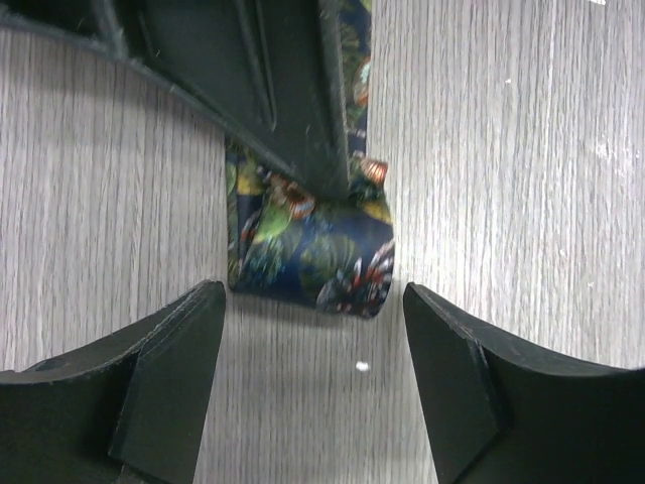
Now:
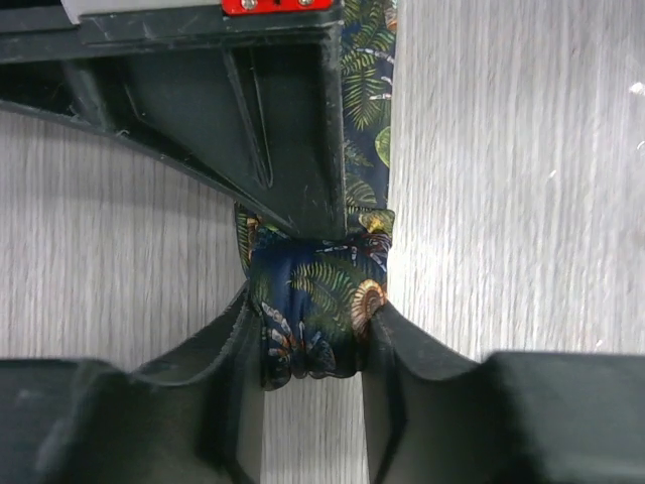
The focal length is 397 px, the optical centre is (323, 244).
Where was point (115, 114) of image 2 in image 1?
moved
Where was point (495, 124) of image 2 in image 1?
[449, 32]
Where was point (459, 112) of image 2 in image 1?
[413, 20]
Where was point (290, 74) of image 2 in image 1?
moved
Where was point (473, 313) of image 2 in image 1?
[429, 216]
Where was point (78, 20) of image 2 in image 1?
out of view
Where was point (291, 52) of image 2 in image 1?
out of view
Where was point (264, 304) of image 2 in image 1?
on the gripper
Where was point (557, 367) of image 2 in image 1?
on the gripper
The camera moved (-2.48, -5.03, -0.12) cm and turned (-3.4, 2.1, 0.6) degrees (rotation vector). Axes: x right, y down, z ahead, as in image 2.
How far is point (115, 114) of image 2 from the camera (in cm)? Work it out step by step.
Match in image 1: it moved, so can't triangulate
Estimated depth ~ 10.1 cm
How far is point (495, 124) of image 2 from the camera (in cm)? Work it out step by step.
Match in image 1: (449, 32)
Lens distortion: small
Corrected for the turn = (449, 32) rotated by (3.4, -2.1, -0.6) degrees = (435, 2)
Disparity in y = 2 - 124 = -122 px
Pixels from centre = 2 - 244 = -242 px
Depth = (focal length * move down - pixels from centre * move ahead) / disparity = (397 * (-5.03) - (-242) * (-0.12)) / (-122) = (-1996.91 - 29.04) / (-122) = -2025.95 / (-122) = 16.6 cm
